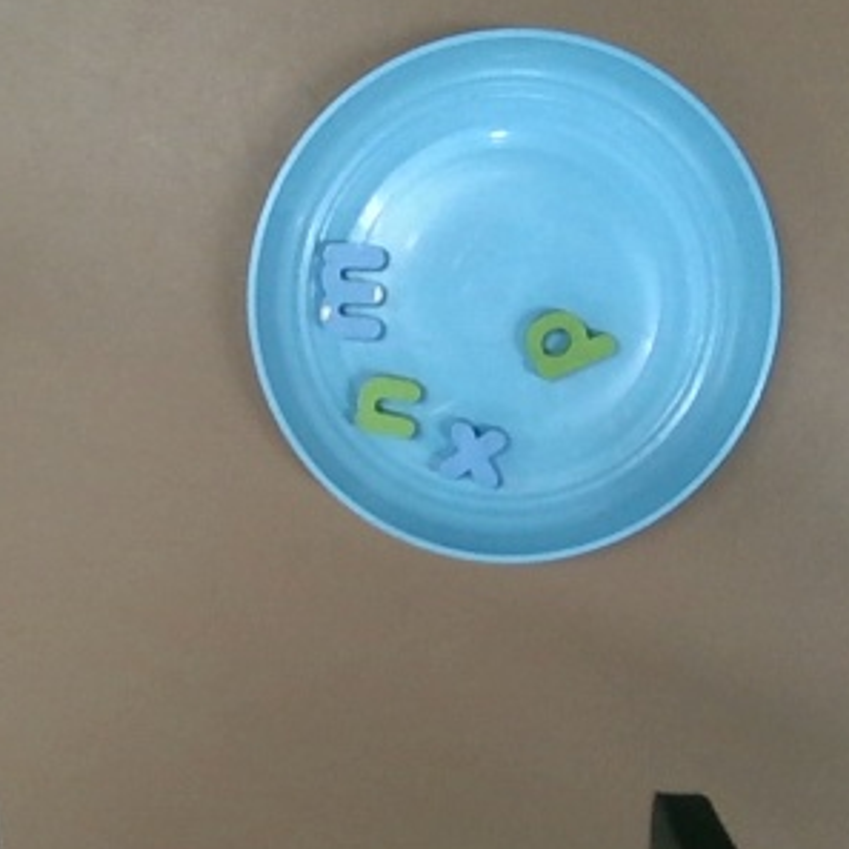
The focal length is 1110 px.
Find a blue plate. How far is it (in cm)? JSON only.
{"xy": [518, 287], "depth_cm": 43.6}
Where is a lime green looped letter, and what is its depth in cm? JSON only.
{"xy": [576, 344], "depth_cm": 43.2}
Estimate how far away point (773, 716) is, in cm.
46.5
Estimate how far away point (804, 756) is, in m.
0.467
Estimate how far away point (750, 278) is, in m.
0.416
